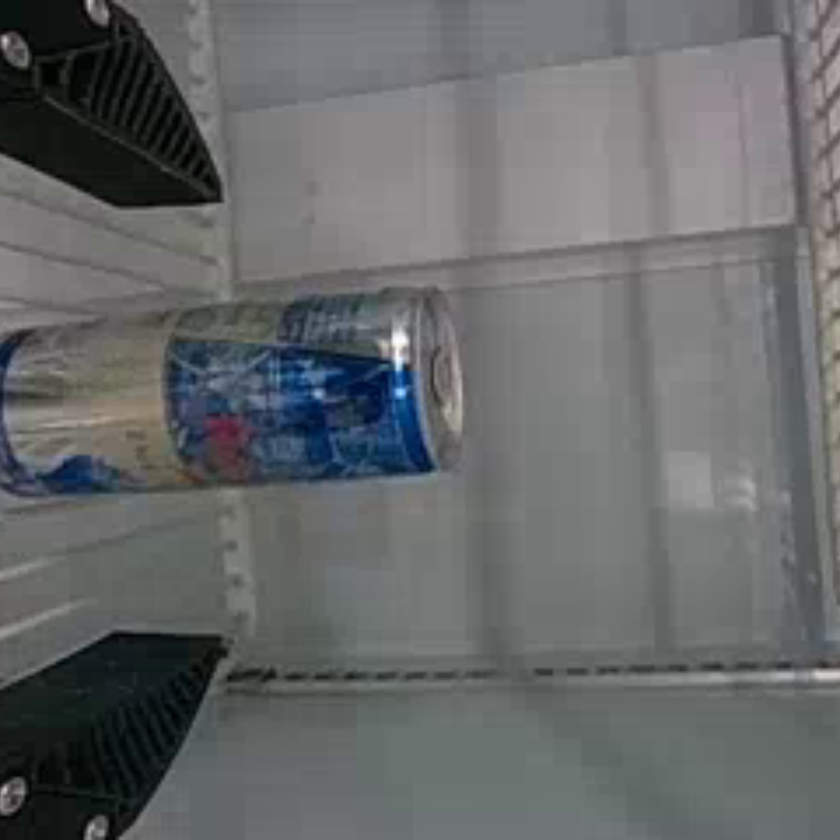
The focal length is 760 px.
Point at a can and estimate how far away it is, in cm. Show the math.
Position in the image: (257, 393)
Opposite edges: (207, 304), (219, 486)
Apparent size = sqrt((219 - 207)**2 + (486 - 304)**2) = 182 px
Actual size ~ 4.9 cm
Distance from the camera = focal length * actual size / apparent size = 760 * 4.9 / 182 = 20.5 cm
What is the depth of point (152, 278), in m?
0.342
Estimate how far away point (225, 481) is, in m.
0.206
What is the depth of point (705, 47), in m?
0.333
